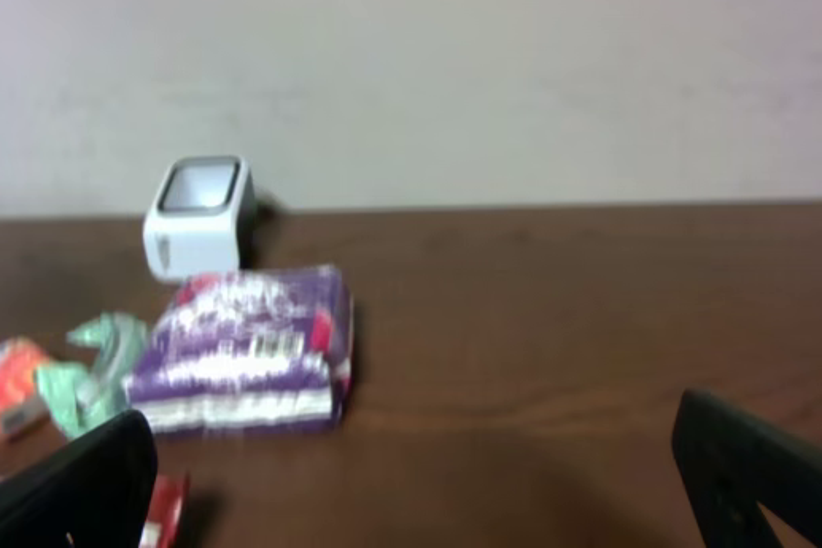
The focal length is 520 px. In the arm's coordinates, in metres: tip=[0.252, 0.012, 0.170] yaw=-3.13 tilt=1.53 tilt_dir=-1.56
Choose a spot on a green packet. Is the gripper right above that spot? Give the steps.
Green packet: at (86, 372)
Where the gripper would land: below the image
Error right in the image ~ -0.199 m
Error up in the image ~ 0.178 m
Image right, in the arm's axes = (cos(yaw), sin(yaw)) = (cos(-3.13), sin(-3.13)) = (-1.000, -0.012)
Image up, in the arm's axes = (-sin(yaw), cos(yaw)) = (0.012, -1.000)
Move = error right * image right + error up * image up = -0.199 * (-1.000, -0.012) + 0.178 * (0.012, -1.000) = (0.201, -0.176) m
Goal = tip + move = (0.252, 0.012) + (0.201, -0.176) = (0.453, -0.164) m
Length of the move = sqrt(0.201**2 + (-0.176)**2) = 0.267 m
Lined up (within 0.02 m)? 0.267 >= 0.02, so no
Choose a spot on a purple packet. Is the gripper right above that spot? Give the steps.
Purple packet: at (240, 366)
Where the gripper would land: below the image
Error right in the image ~ -0.101 m
Error up in the image ~ 0.174 m
Image right, in the arm's axes = (cos(yaw), sin(yaw)) = (cos(-3.13), sin(-3.13)) = (-1.000, -0.012)
Image up, in the arm's axes = (-sin(yaw), cos(yaw)) = (0.012, -1.000)
Move = error right * image right + error up * image up = -0.101 * (-1.000, -0.012) + 0.174 * (0.012, -1.000) = (0.103, -0.173) m
Goal = tip + move = (0.252, 0.012) + (0.103, -0.173) = (0.355, -0.161) m
Length of the move = sqrt(0.103**2 + (-0.173)**2) = 0.201 m
Lined up (within 0.02 m)? 0.201 >= 0.02, so no
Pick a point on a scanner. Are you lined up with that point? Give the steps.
Scanner: at (196, 215)
Where the gripper would land: below the image
Error right in the image ~ -0.197 m
Error up in the image ~ 0.377 m
Image right, in the arm's axes = (cos(yaw), sin(yaw)) = (cos(-3.13), sin(-3.13)) = (-1.000, -0.012)
Image up, in the arm's axes = (-sin(yaw), cos(yaw)) = (0.012, -1.000)
Move = error right * image right + error up * image up = -0.197 * (-1.000, -0.012) + 0.377 * (0.012, -1.000) = (0.202, -0.375) m
Goal = tip + move = (0.252, 0.012) + (0.202, -0.375) = (0.454, -0.363) m
Length of the move = sqrt(0.202**2 + (-0.375)**2) = 0.426 m
Lined up (within 0.02 m)? 0.426 >= 0.02, so no
